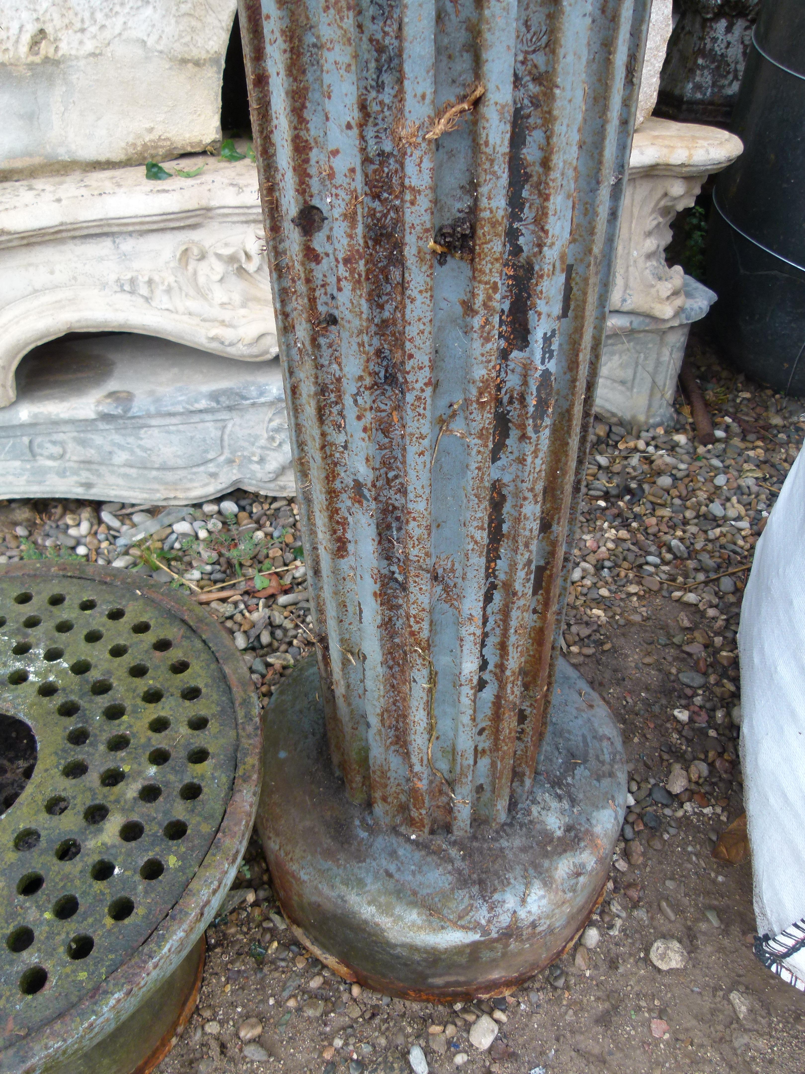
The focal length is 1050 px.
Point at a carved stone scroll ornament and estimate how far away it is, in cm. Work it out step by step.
Pixel: (657, 206)
Endpoints: (631, 311), (687, 125)
Size in pixels = √((687 − 631)² + (311 − 125)²) = 194 px
True size ≈ 27.5 cm
Distance from the camera = focal length × true size ÷ size in pixels = 1050 × 27.5 ÷ 194 = 148.8 cm
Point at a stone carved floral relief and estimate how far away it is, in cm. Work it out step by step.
Pixel: (216, 292)
Endpoints: (121, 276), (273, 311)
Size in pixels = √((273 − 121)² + (311 − 276)²) = 156 px
True size ≈ 20.1 cm
Distance from the camera = focal length × true size ÷ size in pixels = 1050 × 20.1 ÷ 156 = 135.3 cm
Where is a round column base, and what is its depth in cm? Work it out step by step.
Pixel: (440, 877)
Endpoints: (269, 865), (611, 848)
Size in pixels = √((611 − 269)² + (865 − 848)²) = 342 px
True size ≈ 32.4 cm
Distance from the camera = focal length × true size ÷ size in pixels = 1050 × 32.4 ÷ 342 = 99.5 cm
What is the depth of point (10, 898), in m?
0.848
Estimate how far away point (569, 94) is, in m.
0.698
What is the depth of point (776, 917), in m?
0.987
